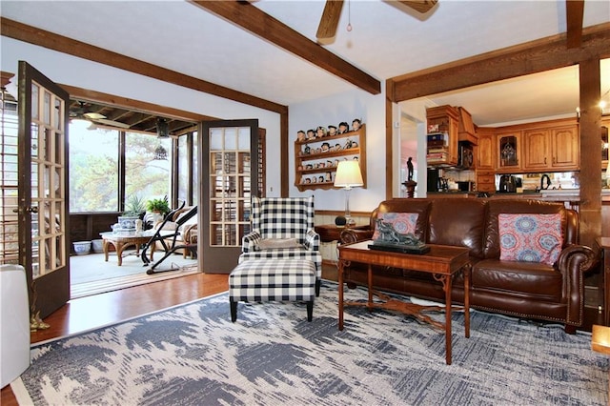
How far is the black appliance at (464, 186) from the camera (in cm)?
658.6
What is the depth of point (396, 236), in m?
2.33
